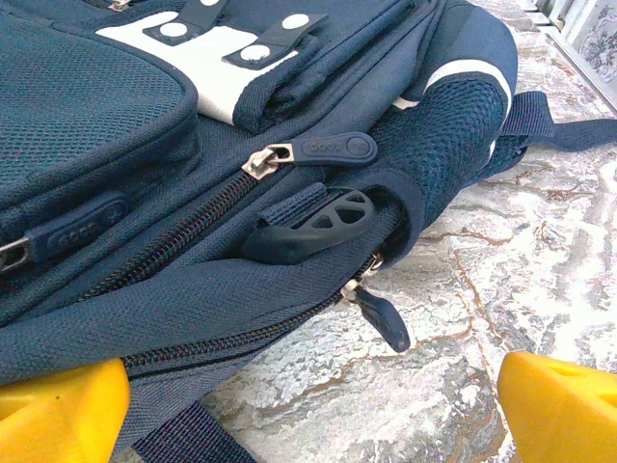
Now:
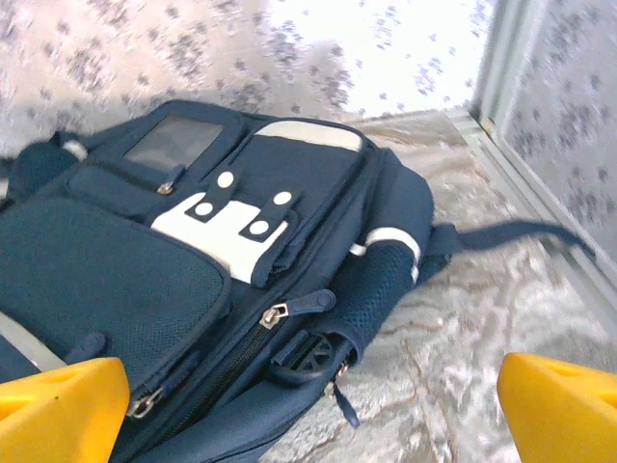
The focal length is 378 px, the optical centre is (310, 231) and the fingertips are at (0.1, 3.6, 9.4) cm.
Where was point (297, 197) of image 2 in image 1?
[318, 21]
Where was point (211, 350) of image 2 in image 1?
[149, 200]
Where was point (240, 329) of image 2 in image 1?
[207, 175]
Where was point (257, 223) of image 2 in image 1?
[254, 48]
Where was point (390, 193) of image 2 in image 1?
[463, 30]
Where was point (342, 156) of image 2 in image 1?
out of view
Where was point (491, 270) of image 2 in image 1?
[577, 176]
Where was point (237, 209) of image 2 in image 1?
[225, 35]
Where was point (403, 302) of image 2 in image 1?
[454, 203]
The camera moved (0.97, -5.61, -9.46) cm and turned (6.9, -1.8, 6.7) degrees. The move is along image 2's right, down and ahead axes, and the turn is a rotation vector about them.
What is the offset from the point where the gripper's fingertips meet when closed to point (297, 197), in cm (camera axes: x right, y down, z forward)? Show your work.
In image 1: (318, 21)
Lens distortion: small
Without the rotation = (318, 21) rotated by (-6.9, 1.8, -6.7) degrees = (308, 77)
Shift in y = 77 − 197 = -120 px
Pixels from centre = 77 − 231 = -154 px
Depth = (focal length × move down − pixels from centre × move ahead) / shift = (378 × (-5.61) − (-154) × (-9.46)) / (-120) = (-2120.58 − 1456.84) / (-120) = -3577.42 / (-120) = 29.8 cm
Right of the camera = (x − centre x) × depth / focal length = (297 − 310) × 29.8 / 378 = -1.0 cm
Down from the camera = (y − centre y) × depth / focal length = (197 − 231) × 29.8 / 378 = -2.7 cm
Offset = (right, down, depth) − fingertips = (-1.0, -2.7, 29.8) − (0.1, 3.6, 9.4) = (-1.1, -6.3, 20.4) cm
Between the fingers? no
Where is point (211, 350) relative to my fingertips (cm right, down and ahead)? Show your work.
In image 1: (149, 200)
Lens distortion: small
Without the rotation = (149, 200) rotated by (-6.9, 1.8, -6.7) degrees = (163, 264)
Shift in y = 264 − 350 = -86 px
Pixels from centre = 264 − 231 = 33 px
Depth = (focal length × move down − pixels from centre × move ahead) / shift = (378 × (-5.61) − 33 × (-9.46)) / (-86) = (-2120.58 − (-312.18)) / (-86) = -1808.4 / (-86) = 21.0 cm
Right of the camera = (x − centre x) × depth / focal length = (211 − 310) × 21.0 / 378 = -5.5 cm
Down from the camera = (y − centre y) × depth / focal length = (350 − 231) × 21.0 / 378 = 6.6 cm
Offset = (right, down, depth) − fingertips = (-5.5, 6.6, 21.0) − (0.1, 3.6, 9.4) = (-5.6, 3.0, 11.6) cm
Between the fingers? no
